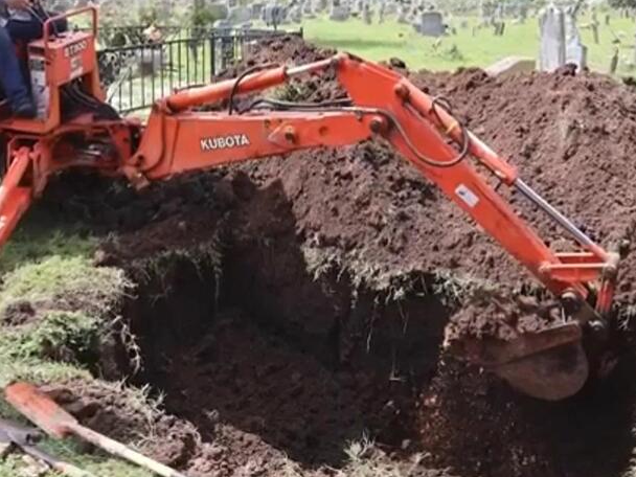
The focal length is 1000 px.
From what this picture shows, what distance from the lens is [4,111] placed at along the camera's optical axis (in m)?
6.69

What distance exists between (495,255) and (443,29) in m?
20.1

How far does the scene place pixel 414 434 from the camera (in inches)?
247

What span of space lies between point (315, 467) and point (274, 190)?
208 centimetres

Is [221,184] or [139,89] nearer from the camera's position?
[221,184]

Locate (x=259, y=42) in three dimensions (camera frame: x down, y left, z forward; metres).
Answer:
(-1.92, 0.57, 9.80)

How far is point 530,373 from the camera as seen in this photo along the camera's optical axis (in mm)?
5766

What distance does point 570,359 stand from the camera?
18.5 ft

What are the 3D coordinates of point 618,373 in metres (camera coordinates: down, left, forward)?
(0.79, -1.74, 5.95)

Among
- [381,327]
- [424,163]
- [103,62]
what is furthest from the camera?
[103,62]

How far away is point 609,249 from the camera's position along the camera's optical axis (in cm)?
611

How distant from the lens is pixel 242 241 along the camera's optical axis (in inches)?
271

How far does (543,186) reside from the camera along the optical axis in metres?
6.86

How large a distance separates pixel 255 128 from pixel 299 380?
1694 mm

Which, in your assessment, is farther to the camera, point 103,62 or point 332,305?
point 103,62

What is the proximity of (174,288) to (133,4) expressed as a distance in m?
19.1

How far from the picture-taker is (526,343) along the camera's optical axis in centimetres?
566

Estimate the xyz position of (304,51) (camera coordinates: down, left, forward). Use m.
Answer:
(-1.61, 0.11, 8.66)

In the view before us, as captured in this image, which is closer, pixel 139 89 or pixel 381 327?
pixel 381 327

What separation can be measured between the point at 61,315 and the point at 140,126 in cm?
165

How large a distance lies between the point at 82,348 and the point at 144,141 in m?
1.56

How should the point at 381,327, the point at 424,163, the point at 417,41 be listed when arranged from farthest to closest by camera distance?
the point at 417,41, the point at 381,327, the point at 424,163

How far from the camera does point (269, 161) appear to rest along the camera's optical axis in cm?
744
